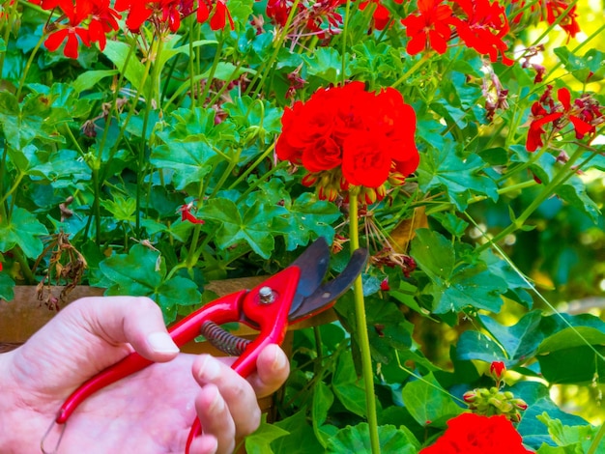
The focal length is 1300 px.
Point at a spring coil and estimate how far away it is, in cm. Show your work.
Location: (223, 339)
Opposite edges: (201, 326), (244, 350)
Size in the image = √((244 - 201)² + (350 - 326)²) = 49 px
Physical size ≈ 2.7 cm
Distance = focal length × physical size / size in the image = 1300 × 2.7 / 49 = 71.6 cm
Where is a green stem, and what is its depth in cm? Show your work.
Location: (537, 200)
Opposite edges: (480, 251), (583, 149)
Size in the image = √((583 - 480)² + (251 - 149)²) = 145 px
Physical size ≈ 10.0 cm
Distance = focal length × physical size / size in the image = 1300 × 10.0 / 145 = 89.7 cm
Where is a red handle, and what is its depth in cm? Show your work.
Location: (138, 361)
Opposite edges: (55, 419), (246, 292)
Size in the image = √((246 - 55)² + (419 - 292)²) = 229 px
Physical size ≈ 13.5 cm
Distance = focal length × physical size / size in the image = 1300 × 13.5 / 229 = 76.6 cm
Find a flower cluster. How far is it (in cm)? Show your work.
Location: (351, 140)
Opposite edges: (279, 136), (415, 144)
Size in the image = √((415 - 279)² + (144 - 136)²) = 136 px
Physical size ≈ 7.7 cm
Distance = focal length × physical size / size in the image = 1300 × 7.7 / 136 = 73.6 cm
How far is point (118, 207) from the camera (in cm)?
86.8
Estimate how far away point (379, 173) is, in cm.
71.7
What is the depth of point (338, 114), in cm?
73.8
